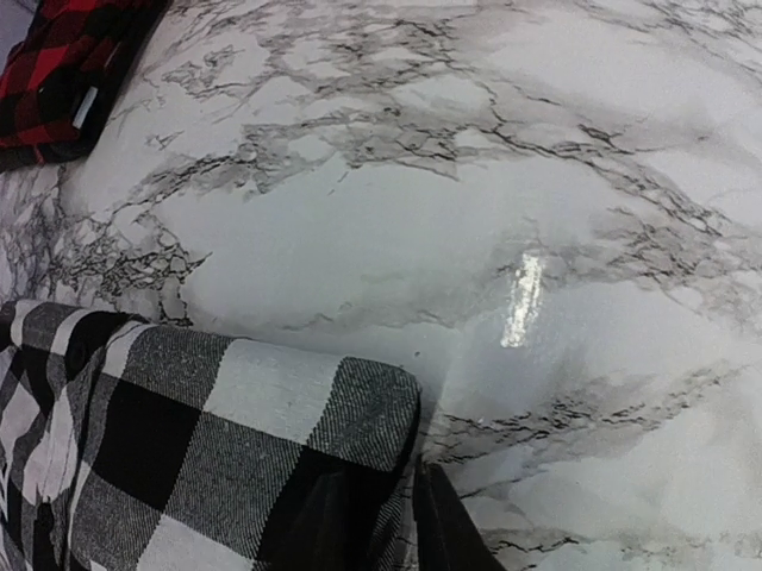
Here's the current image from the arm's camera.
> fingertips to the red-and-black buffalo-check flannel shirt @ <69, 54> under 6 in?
no
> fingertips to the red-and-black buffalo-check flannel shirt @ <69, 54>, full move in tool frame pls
left: 8.8 in / up: 5.8 in / forward: 8.1 in
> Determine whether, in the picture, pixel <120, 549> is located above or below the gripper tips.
below
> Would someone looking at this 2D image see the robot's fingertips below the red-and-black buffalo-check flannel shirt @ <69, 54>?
yes
